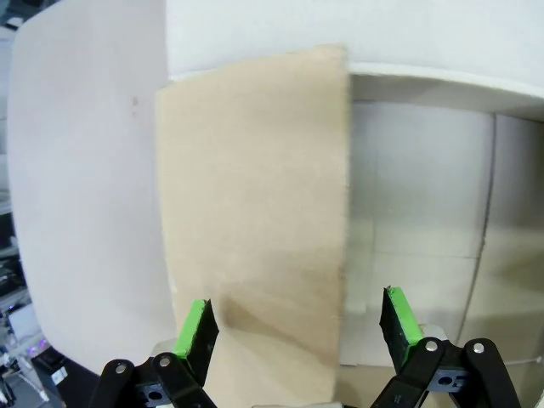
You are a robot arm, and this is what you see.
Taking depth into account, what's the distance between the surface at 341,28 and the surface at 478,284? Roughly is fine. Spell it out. Twenty-four centimetres
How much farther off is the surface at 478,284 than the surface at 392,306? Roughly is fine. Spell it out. Eleven centimetres
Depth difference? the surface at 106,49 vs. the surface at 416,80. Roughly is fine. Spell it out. Fourteen centimetres
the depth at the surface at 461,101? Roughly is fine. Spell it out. Eighteen centimetres
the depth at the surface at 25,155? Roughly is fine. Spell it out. Thirty-six centimetres
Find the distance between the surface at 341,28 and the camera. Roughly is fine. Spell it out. Thirteen centimetres
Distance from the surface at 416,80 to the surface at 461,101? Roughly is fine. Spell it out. Seven centimetres
